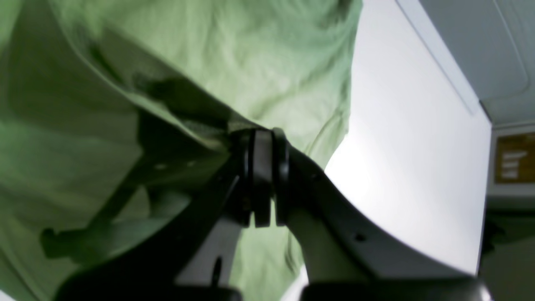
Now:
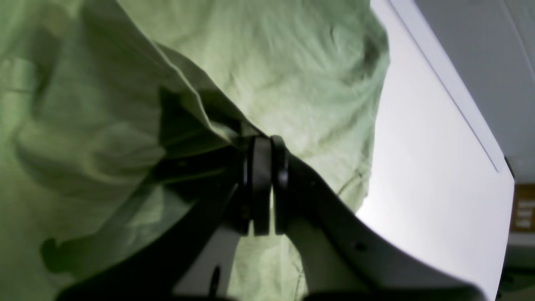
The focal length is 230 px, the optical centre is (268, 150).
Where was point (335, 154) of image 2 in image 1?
[316, 94]
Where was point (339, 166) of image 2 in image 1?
[320, 105]
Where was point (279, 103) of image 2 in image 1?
[260, 46]
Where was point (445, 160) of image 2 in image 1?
[421, 102]
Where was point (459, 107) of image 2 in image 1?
[434, 52]
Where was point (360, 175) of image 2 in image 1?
[340, 113]
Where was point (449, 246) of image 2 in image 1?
[426, 179]
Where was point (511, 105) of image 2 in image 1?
[482, 47]
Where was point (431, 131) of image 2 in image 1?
[406, 75]
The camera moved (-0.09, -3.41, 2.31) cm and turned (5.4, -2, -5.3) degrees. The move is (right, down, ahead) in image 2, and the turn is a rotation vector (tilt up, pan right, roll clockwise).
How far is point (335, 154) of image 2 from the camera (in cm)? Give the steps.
Same point in image 1: (316, 94)
Lens distortion: small
With the camera's turn undone = (316, 94) rotated by (-5.4, 2, 5.3) degrees = (327, 121)
Shift in y = 121 − 154 = -33 px
Pixels from centre = 121 − 150 = -29 px
Depth = (focal length × move down − pixels from centre × move ahead) ÷ shift = (230 × (-3.41) − (-29) × 2.31) ÷ (-33) = (-784.3 − (-66.99)) ÷ (-33) = -717.31 ÷ (-33) = 21.7 cm
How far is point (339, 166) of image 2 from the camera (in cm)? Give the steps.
Same point in image 1: (320, 105)
Lens distortion: small
With the camera's turn undone = (320, 105) rotated by (-5.4, 2, 5.3) degrees = (331, 132)
Shift in y = 132 − 166 = -34 px
Pixels from centre = 132 − 150 = -18 px
Depth = (focal length × move down − pixels from centre × move ahead) ÷ shift = (230 × (-3.41) − (-18) × 2.31) ÷ (-34) = (-784.3 − (-41.58)) ÷ (-34) = -742.72 ÷ (-34) = 21.8 cm
